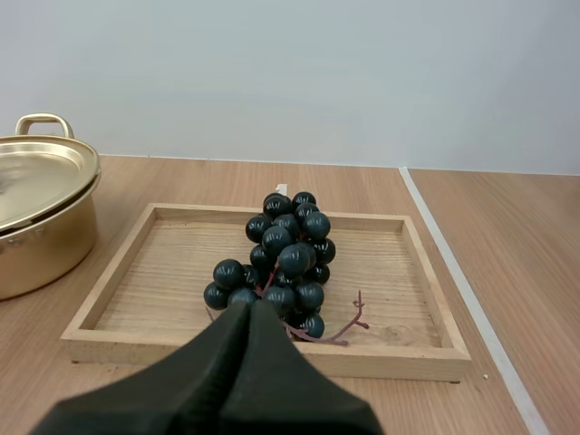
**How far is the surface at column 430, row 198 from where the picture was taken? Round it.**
0.42 metres

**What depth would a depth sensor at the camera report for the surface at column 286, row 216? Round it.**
0.27 metres

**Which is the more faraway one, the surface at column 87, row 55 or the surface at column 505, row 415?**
the surface at column 87, row 55

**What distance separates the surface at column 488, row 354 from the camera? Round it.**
0.25 metres

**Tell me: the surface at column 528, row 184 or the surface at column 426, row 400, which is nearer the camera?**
the surface at column 426, row 400

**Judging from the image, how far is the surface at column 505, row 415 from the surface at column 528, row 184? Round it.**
0.35 metres

